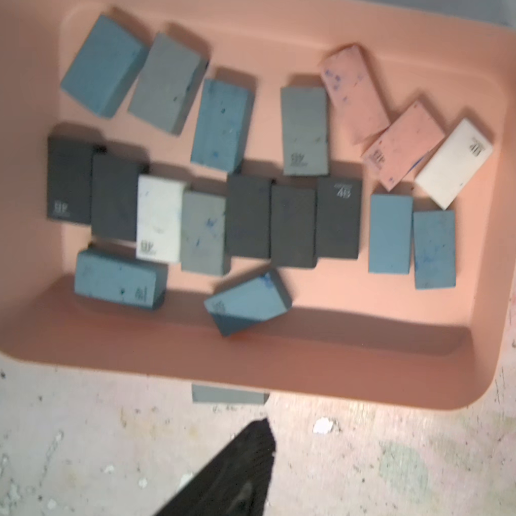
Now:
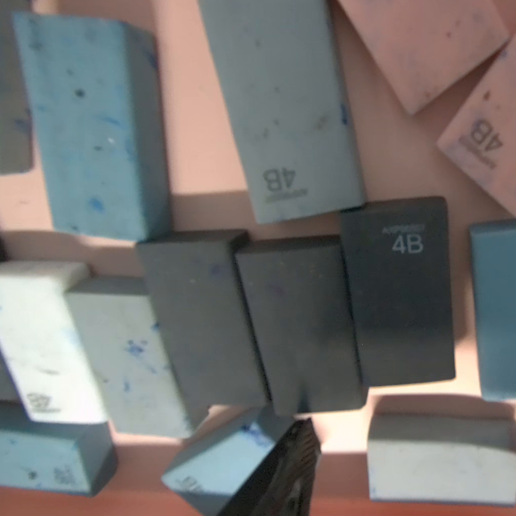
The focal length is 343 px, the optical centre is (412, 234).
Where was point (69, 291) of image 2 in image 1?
[186, 190]
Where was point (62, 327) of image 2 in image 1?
[176, 208]
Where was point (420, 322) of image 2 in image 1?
[345, 228]
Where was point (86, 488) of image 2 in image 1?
[150, 304]
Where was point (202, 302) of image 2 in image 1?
[250, 205]
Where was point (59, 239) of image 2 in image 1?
[179, 169]
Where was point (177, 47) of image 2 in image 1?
[262, 100]
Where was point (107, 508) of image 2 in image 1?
[151, 326]
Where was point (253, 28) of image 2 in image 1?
[299, 102]
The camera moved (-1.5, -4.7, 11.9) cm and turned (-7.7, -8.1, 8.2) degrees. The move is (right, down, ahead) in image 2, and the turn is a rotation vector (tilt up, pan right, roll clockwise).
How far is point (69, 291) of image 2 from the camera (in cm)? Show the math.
Match in image 1: (186, 190)
Lens distortion: small
Corrected for the turn = (186, 190) rotated by (7.7, 8.1, -8.2) degrees = (240, 175)
Parallax in x = 240 - 69 = 171 px
Pixels from centre = 240 - 412 = -172 px
Depth = (focal length * move right - pixels from centre * move ahead) / parallax = (343 * (-1.5) - (-172) * 11.9) / 171 = (-514.5 - (-2046.8)) / 171 = 1532.3 / 171 = 9.0 cm
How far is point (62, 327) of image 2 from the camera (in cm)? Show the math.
Match in image 1: (176, 208)
Lens distortion: small, but non-square pixels can throw off triangulation
Estimated depth ≈ 9.2 cm
